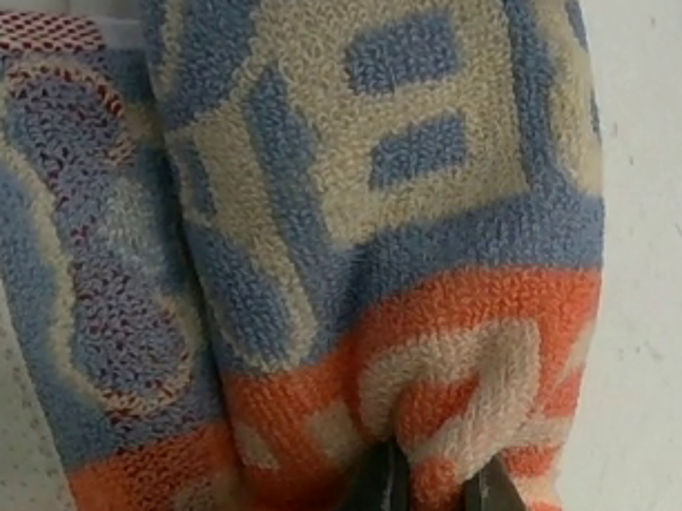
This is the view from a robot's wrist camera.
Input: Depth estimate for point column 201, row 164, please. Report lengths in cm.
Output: about 13.1 cm
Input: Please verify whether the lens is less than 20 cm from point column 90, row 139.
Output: yes
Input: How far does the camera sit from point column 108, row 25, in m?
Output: about 0.145 m
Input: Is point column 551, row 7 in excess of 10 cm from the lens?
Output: yes
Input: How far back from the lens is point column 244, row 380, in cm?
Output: about 13.1 cm
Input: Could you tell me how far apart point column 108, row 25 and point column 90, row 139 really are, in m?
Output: about 0.020 m
